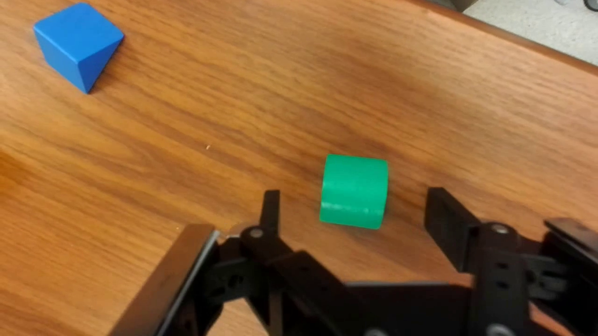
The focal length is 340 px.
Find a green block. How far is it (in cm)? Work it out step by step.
Position in the image: (356, 175)
Endpoints: (350, 225), (358, 157)
Apparent size = √((358 − 350)² + (225 − 157)²) = 68 px
True size ≈ 3.4 cm
Distance = focal length × true size ÷ apparent size = 340 × 3.4 ÷ 68 = 17.0 cm
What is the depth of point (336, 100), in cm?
17.4
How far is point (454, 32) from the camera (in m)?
0.162
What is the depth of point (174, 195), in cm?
19.6
